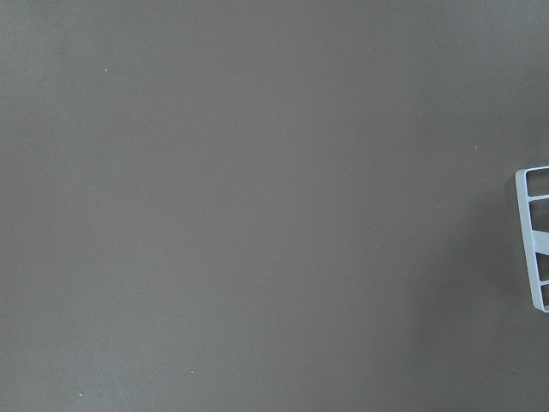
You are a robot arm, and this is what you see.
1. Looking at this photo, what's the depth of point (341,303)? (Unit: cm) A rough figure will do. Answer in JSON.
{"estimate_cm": 37}
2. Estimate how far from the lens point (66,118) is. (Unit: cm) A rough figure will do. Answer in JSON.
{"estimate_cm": 37}
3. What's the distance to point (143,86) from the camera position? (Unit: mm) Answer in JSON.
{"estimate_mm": 365}
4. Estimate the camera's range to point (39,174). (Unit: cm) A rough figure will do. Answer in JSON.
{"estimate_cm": 37}
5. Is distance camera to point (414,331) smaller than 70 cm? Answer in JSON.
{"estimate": true}
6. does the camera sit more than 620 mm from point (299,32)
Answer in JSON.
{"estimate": false}
